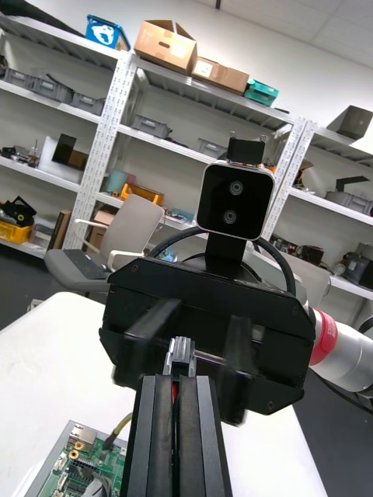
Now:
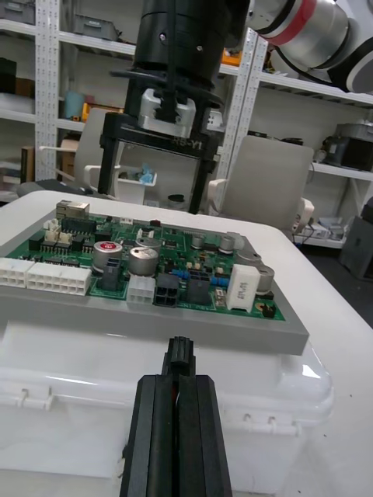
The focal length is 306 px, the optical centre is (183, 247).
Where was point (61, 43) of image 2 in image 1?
[118, 132]
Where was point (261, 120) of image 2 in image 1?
[285, 225]
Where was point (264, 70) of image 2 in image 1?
[294, 185]
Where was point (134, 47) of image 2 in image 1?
[179, 147]
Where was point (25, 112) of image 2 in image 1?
[71, 182]
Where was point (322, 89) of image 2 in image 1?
[347, 212]
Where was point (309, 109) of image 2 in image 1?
[333, 224]
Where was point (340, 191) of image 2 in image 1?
[355, 306]
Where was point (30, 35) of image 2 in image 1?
[94, 122]
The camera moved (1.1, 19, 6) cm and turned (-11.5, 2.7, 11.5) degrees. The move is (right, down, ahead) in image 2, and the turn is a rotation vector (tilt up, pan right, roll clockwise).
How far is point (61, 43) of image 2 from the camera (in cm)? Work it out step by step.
Same point in image 1: (118, 132)
Lens distortion: too large to triangulate
Depth: about 208.7 cm
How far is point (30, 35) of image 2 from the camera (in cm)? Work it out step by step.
Same point in image 1: (94, 122)
Lens distortion: too large to triangulate
Depth: about 204.2 cm
